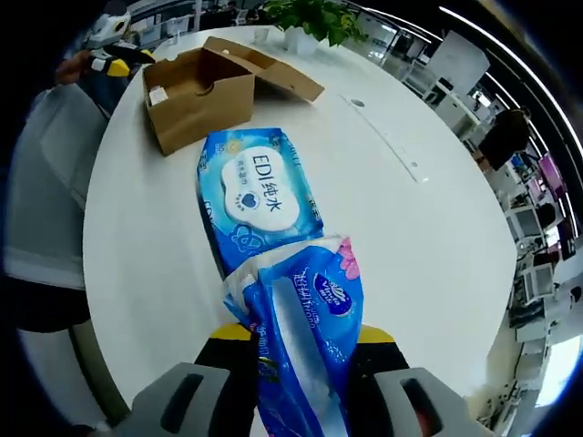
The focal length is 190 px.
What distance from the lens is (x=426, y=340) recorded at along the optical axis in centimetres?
20.2

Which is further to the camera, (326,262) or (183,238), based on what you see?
(183,238)

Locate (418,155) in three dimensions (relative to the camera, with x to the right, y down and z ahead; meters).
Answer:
(0.278, -0.184, 0.366)

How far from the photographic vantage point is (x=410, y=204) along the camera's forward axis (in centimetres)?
28.8

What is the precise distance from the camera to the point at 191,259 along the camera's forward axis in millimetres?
179

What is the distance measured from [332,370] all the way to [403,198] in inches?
11.74

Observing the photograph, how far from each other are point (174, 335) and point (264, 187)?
0.183 m

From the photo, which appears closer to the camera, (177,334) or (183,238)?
(177,334)

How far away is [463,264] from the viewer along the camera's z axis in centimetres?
27.5

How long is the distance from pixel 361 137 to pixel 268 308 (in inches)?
13.97

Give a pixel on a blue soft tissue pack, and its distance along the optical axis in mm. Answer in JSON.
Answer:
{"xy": [305, 328], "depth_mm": 75}

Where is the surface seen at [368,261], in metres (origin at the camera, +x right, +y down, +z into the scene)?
(0.084, 0.035, 0.227)

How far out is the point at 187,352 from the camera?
0.141 metres

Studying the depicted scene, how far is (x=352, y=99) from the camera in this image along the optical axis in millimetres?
395

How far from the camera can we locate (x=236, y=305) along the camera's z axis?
10.0cm

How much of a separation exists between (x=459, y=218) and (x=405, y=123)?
0.303 m

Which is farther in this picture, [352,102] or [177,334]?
[352,102]

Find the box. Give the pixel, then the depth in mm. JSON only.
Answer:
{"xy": [196, 86], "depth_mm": 293}

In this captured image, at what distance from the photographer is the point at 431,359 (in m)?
0.191
